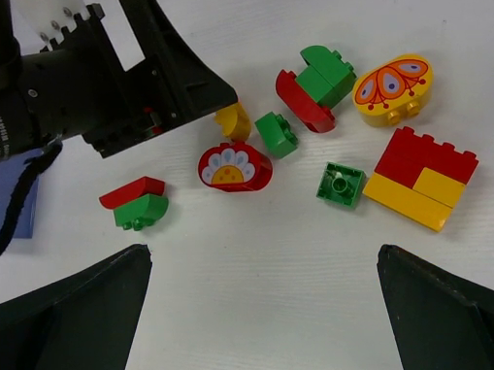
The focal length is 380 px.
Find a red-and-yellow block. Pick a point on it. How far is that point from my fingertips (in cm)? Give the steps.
Where the fingertips would meet: pixel (261, 253), depth ≈ 14.9 cm
Red-and-yellow block: pixel (408, 182), depth ≈ 28.5 cm
Forward = object depth − fingertip depth = 28.5 − 14.9 = 13.6 cm
Right of the fingertips ≈ 10.9 cm
Down from the fingertips ≈ -3.4 cm
Straight-line distance = √(forward² + right² + down²) = √(13.6² + 10.9² + (-3.4)²) = 17.8 cm
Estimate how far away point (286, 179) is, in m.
0.35
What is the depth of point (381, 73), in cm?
30.3
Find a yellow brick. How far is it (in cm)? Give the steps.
Position in the image: (430, 213)
Opposite edges: (367, 184), (445, 220)
Apparent size = √((445 − 367)² + (220 − 184)²) = 86 px
Actual size ≈ 6.1 cm
Distance = focal length × actual size ÷ apparent size = 380 × 6.1 ÷ 86 = 27.0 cm
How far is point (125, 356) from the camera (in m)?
0.13
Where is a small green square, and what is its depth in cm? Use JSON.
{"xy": [341, 182], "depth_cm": 32.1}
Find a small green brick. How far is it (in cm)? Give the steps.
Position in the image: (280, 142)
Opposite edges: (266, 115), (288, 154)
Apparent size = √((288 − 266)² + (154 − 115)²) = 45 px
Actual size ≈ 4.0 cm
Distance = focal length × actual size ÷ apparent size = 380 × 4.0 ÷ 45 = 33.8 cm
